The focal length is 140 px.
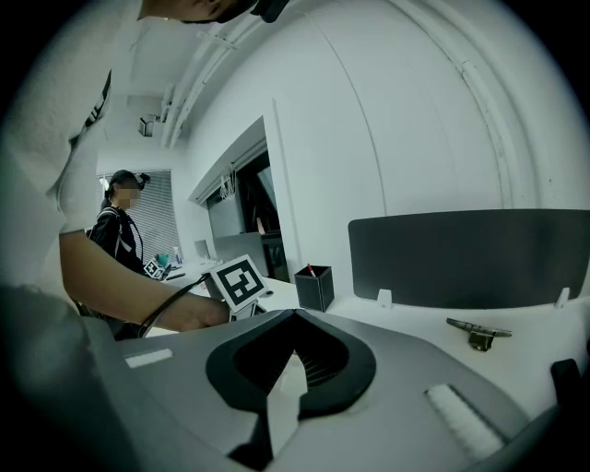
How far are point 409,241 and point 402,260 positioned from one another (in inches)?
1.95

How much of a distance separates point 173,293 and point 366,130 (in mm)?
750

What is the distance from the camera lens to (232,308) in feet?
0.48

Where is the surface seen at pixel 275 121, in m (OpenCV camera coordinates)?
(-0.121, -0.685, 0.693)

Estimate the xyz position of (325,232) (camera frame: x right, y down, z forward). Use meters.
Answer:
(0.147, -0.012, 0.662)

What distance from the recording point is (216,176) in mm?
1514

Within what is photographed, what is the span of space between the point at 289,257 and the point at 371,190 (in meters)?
0.56

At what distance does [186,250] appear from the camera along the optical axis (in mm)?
2024

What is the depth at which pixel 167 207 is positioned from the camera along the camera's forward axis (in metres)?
1.82

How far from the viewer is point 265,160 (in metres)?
1.23

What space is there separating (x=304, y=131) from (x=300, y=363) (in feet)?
2.90

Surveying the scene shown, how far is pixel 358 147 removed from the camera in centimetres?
49.5

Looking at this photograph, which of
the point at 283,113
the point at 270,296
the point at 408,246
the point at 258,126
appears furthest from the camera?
the point at 258,126

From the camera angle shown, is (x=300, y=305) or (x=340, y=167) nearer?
(x=300, y=305)

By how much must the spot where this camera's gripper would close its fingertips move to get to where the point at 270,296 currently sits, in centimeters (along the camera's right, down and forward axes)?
(-8.9, 18.3, 39.9)

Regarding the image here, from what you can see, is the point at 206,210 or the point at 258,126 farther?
the point at 206,210

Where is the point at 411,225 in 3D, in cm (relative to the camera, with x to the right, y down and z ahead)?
(25.3, -2.2, 25.1)

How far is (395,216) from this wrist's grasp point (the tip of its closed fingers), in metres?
0.30

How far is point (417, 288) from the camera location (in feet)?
0.85

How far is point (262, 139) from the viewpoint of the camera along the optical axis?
3.335 ft

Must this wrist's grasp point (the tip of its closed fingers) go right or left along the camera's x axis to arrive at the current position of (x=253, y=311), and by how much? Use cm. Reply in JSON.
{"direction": "left", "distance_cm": 4.8}

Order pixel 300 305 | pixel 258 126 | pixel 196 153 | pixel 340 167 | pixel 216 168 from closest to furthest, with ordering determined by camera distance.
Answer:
1. pixel 300 305
2. pixel 340 167
3. pixel 258 126
4. pixel 216 168
5. pixel 196 153

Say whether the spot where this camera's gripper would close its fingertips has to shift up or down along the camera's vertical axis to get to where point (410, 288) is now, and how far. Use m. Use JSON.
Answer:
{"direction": "down", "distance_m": 0.076}

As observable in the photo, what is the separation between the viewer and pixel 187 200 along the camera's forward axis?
206.2cm

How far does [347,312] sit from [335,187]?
0.50 m

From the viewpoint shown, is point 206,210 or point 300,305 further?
point 206,210

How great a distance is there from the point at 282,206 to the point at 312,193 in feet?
0.65
